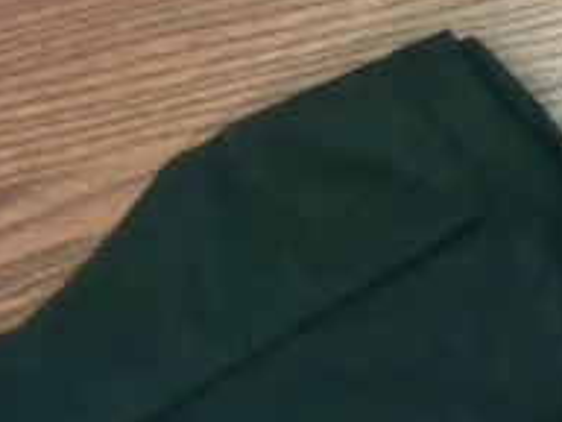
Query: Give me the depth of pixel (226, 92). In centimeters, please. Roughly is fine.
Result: 33 cm
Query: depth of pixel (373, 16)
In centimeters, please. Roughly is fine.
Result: 31 cm
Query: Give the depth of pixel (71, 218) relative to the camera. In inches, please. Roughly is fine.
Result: 14 in
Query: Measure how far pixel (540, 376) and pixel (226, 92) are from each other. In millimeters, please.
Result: 138 mm
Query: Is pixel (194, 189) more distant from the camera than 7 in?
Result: yes
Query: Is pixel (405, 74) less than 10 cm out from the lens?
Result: no
